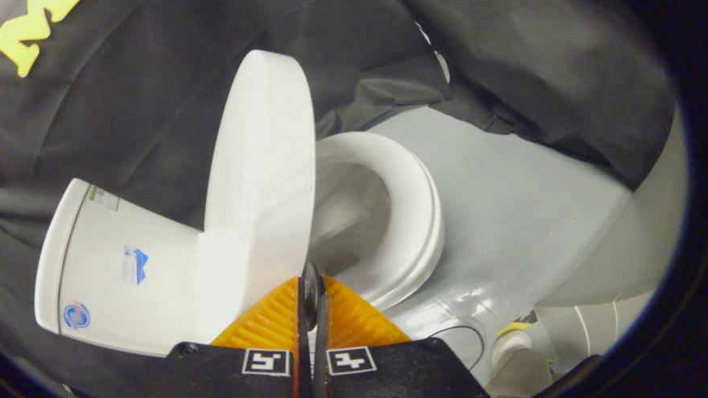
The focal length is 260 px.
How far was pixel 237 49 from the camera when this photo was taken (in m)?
0.634

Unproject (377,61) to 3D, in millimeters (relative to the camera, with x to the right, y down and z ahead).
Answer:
(117, -622, 888)

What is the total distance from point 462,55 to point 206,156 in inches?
41.18

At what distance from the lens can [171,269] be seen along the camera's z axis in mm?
394

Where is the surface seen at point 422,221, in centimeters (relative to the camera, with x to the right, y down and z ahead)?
(8.7, 3.3, 31.4)

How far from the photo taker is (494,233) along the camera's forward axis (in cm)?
66.3

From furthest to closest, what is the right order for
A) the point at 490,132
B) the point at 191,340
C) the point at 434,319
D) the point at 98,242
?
1. the point at 490,132
2. the point at 434,319
3. the point at 191,340
4. the point at 98,242

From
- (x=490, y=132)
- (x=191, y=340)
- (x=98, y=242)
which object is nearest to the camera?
(x=98, y=242)

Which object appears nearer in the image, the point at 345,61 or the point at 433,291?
the point at 433,291

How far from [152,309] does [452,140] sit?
1.040m

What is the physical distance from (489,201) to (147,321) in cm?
89.4

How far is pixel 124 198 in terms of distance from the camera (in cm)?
76.9

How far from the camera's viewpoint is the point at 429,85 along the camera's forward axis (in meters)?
0.976

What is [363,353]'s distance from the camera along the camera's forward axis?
72 mm

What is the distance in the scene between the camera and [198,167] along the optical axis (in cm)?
90.6

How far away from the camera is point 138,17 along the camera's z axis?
1.106ft

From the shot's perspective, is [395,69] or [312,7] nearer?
[312,7]

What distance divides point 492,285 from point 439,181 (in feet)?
1.397

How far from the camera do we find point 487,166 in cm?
78.1

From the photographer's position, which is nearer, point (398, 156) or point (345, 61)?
point (398, 156)

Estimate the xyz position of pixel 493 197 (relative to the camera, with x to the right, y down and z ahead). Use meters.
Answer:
(0.439, 0.003, 0.721)

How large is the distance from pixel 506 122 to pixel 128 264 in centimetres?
118.5

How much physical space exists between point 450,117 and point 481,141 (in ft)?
0.638
